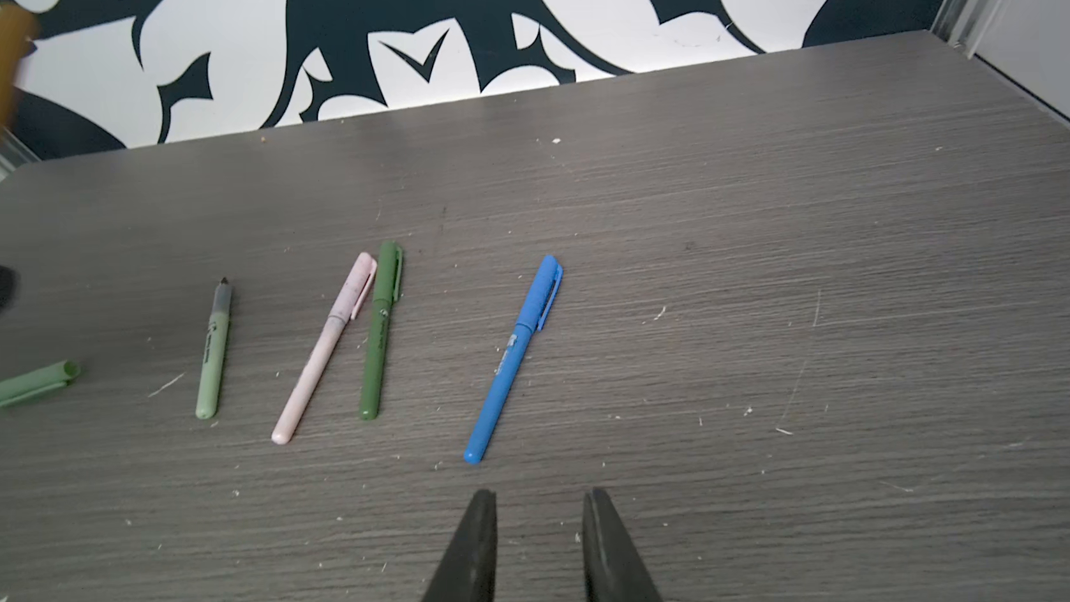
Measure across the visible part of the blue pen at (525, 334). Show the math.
Actual span ≈ 13.5 cm
Opposite edges: (472, 464), (556, 259)
Apparent span = √((556 - 472)² + (464 - 259)²) = 222 px
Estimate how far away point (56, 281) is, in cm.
40.1
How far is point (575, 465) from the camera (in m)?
0.226
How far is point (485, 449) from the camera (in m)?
0.238
